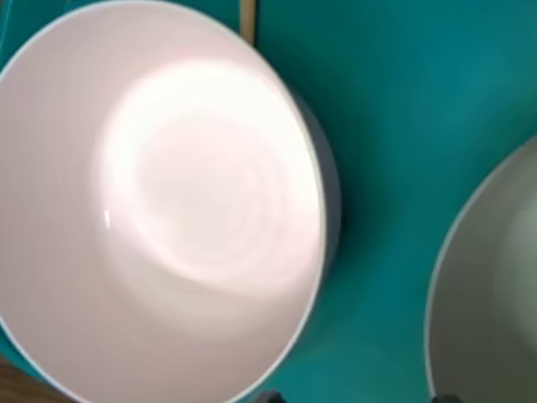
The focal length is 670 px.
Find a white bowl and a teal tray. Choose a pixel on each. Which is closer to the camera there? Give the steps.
White bowl: pixel (149, 178), depth ≈ 22.9 cm
Teal tray: pixel (438, 42), depth ≈ 20.6 cm
Depths: 20.6 < 22.9
Closer: teal tray
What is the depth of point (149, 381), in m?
0.20
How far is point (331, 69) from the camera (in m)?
0.22
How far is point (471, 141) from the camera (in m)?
0.20
